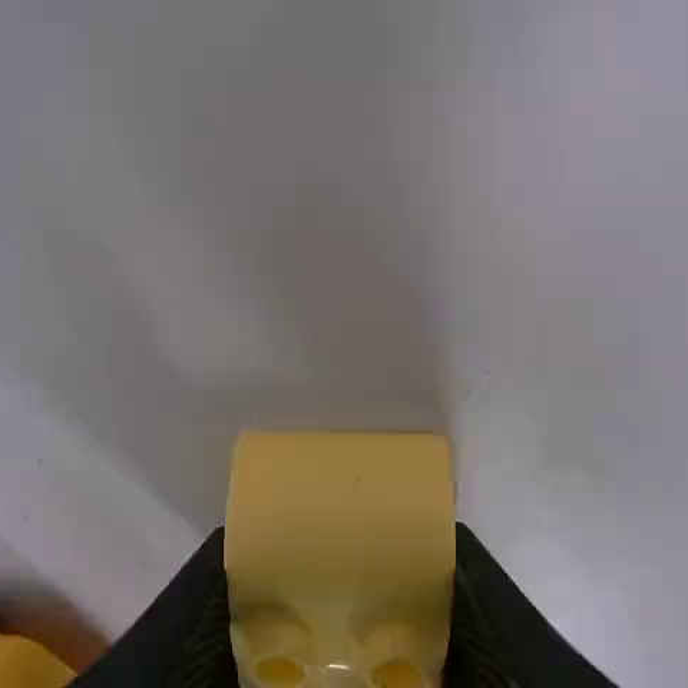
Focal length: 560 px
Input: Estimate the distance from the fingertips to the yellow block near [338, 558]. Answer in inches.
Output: 0.9 in
